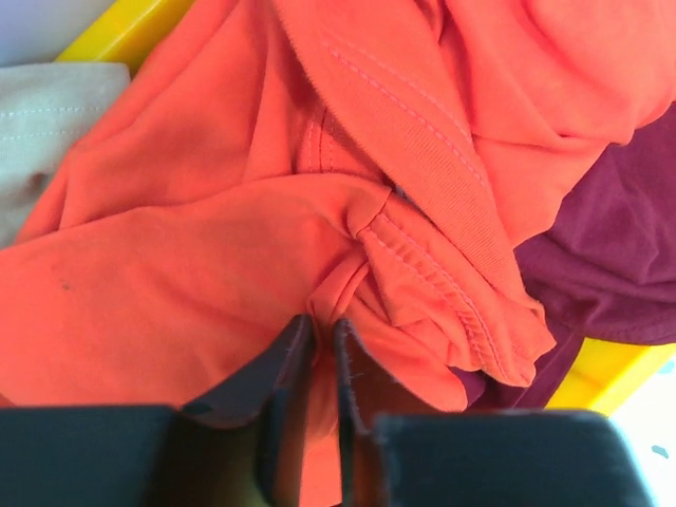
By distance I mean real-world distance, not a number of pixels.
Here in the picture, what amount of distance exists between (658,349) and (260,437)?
0.18 meters

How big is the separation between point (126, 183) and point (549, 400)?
0.19 meters

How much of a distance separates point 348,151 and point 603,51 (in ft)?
0.27

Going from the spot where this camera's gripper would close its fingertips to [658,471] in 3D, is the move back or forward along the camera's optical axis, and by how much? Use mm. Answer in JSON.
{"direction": "forward", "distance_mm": 98}

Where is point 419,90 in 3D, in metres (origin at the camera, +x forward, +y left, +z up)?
(0.110, -0.020, 0.045)

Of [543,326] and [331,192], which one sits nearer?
[331,192]

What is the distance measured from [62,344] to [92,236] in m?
0.04

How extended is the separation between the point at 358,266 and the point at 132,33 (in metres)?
0.11

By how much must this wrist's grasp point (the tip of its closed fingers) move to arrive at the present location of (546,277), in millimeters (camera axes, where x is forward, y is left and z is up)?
(12, -87, 16)

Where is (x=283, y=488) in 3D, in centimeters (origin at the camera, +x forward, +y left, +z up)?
(6.9, 1.0, -3.9)

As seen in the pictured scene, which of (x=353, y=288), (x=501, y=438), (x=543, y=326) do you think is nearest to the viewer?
(x=501, y=438)

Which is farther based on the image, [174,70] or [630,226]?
[630,226]

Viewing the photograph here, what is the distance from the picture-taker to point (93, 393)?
135mm

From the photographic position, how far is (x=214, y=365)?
0.449 feet

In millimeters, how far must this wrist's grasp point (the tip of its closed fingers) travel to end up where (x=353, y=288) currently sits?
22

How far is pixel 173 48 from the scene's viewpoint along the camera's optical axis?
13.0 cm

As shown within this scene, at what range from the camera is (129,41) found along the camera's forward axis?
142mm

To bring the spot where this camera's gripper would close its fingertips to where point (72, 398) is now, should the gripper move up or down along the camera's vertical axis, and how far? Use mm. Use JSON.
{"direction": "down", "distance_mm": 23}

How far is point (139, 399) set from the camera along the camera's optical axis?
0.14 meters

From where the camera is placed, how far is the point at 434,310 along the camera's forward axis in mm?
141

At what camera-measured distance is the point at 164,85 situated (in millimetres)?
130

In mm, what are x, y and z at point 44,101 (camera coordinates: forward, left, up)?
(135, 100, 51)

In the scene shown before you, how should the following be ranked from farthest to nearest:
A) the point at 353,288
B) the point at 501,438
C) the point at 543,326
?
1. the point at 543,326
2. the point at 353,288
3. the point at 501,438

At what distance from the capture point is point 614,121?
0.13 m

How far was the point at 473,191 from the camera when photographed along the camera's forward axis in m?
0.12
